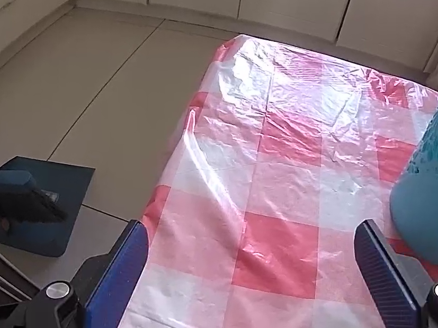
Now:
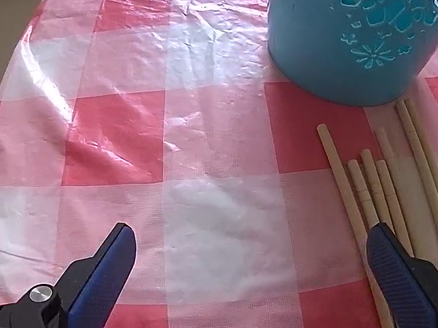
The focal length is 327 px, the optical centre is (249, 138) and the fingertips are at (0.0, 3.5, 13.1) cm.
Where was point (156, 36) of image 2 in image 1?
[310, 174]
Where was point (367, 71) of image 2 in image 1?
out of view
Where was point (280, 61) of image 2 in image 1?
[400, 224]
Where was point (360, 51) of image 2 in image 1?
out of view
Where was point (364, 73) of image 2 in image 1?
out of view
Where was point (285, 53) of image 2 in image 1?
[408, 222]
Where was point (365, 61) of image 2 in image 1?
out of view
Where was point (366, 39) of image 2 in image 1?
out of view
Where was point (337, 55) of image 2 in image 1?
out of view
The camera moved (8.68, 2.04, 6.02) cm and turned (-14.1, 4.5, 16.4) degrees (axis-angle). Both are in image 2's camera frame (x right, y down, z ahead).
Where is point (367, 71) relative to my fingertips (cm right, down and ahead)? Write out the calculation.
In image 1: out of view, so can't triangulate
Depth: about 15.0 cm
Right of the camera: about 5.8 cm
Down from the camera: about -3.3 cm
Offset = (right, down, depth) - fingertips = (5.8, -3.3, 15.0) - (0.0, 3.5, 13.1) = (5.8, -6.8, 1.9) cm
Between the fingers? no
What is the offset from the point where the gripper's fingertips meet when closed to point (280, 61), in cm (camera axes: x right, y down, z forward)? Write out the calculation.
In image 1: (400, 224)
Lens distortion: too large to triangulate
Depth: about 18.1 cm
Right of the camera: about 1.8 cm
Down from the camera: about -4.4 cm
Offset = (right, down, depth) - fingertips = (1.8, -4.4, 18.1) - (0.0, 3.5, 13.1) = (1.8, -7.9, 5.0) cm
Between the fingers? no
